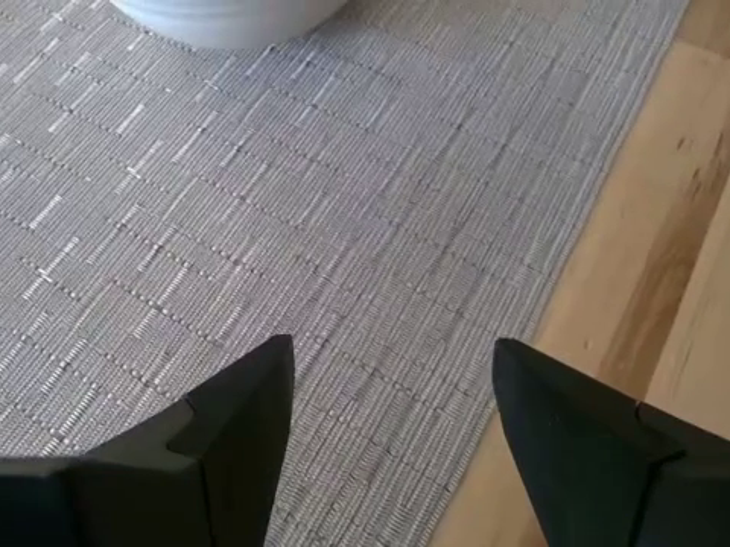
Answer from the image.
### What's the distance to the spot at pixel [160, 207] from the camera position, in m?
0.214 m.

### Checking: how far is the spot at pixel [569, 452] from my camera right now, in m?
0.076 m.

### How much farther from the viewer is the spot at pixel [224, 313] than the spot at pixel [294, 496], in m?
0.027 m.

